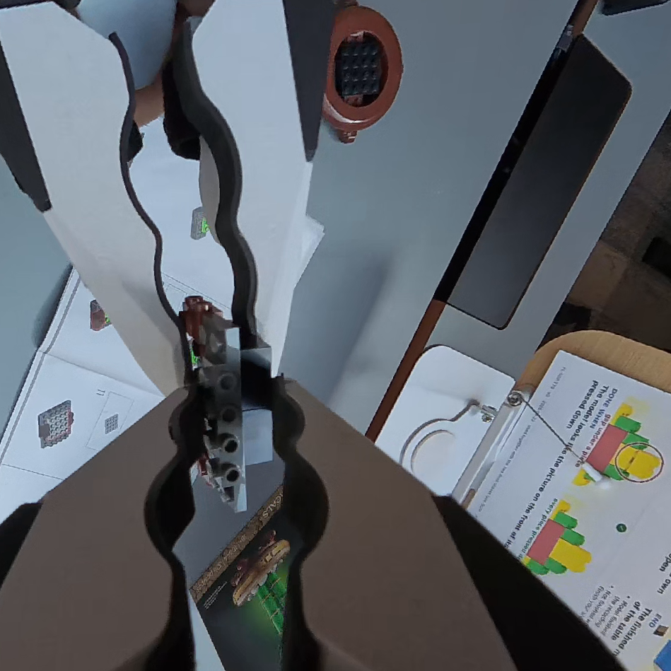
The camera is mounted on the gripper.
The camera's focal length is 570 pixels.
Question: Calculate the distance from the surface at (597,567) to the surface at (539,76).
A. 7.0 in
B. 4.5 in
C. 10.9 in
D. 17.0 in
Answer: D.

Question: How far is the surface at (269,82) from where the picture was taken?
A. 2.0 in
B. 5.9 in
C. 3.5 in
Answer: B.

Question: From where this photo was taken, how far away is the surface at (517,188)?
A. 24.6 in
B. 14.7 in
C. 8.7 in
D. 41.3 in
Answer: A.

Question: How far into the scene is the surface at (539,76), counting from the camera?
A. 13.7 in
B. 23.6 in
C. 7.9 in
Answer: B.

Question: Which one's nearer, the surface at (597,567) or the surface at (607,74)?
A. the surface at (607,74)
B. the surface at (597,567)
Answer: B.

